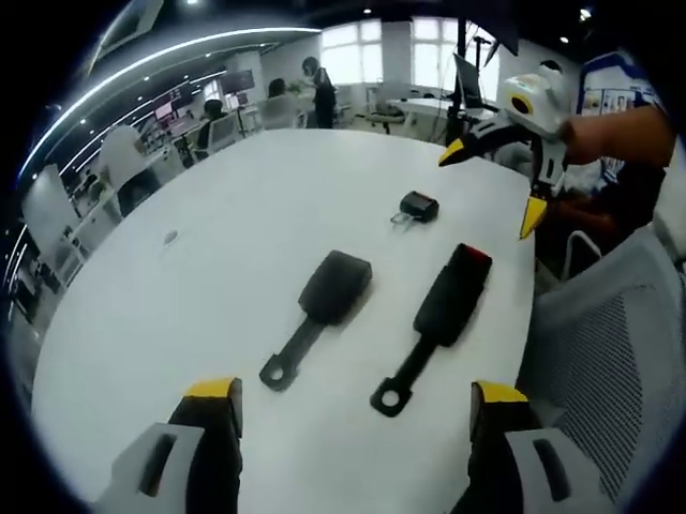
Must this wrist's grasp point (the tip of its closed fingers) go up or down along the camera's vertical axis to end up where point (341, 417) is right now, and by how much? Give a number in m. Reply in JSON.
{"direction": "down", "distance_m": 0.056}

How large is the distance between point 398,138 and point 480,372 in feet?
2.155

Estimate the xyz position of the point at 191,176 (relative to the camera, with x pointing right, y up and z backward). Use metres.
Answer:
(-0.501, 0.304, -0.531)

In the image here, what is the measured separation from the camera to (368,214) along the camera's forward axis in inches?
12.82

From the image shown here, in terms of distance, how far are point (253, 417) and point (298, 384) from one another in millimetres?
51

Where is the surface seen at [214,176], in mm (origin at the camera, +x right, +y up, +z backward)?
(-368, 262, -490)

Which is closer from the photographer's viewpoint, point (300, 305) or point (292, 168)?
point (300, 305)

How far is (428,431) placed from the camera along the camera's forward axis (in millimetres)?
143

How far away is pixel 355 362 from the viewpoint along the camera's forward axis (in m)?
0.187

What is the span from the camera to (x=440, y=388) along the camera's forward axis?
16.7cm

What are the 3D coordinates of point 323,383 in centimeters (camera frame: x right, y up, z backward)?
(-2.4, -9.4, -17.4)

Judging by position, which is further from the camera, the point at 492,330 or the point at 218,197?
the point at 218,197

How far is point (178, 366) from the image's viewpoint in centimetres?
17.0

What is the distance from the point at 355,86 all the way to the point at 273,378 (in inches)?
160.55

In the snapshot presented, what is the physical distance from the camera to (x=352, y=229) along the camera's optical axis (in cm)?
30.3

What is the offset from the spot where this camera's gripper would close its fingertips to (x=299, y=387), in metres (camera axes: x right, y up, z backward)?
(-0.047, -0.038, -0.056)

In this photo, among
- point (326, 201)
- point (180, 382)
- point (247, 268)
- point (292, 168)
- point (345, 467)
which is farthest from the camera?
point (292, 168)

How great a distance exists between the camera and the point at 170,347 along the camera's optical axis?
18.3 cm

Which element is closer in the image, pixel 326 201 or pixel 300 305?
pixel 300 305

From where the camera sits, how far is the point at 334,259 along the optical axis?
0.757 feet

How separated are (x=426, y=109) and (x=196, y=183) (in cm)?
124.5

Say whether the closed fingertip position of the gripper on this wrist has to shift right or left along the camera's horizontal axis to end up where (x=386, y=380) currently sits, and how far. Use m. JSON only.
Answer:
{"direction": "right", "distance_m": 0.026}

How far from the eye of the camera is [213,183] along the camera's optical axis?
1.492ft

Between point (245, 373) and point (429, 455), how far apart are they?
17.4 cm

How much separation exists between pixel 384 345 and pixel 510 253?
0.766ft

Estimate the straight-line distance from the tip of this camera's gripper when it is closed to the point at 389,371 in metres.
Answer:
0.076

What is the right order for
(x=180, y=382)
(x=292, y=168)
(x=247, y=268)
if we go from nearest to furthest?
(x=180, y=382)
(x=247, y=268)
(x=292, y=168)
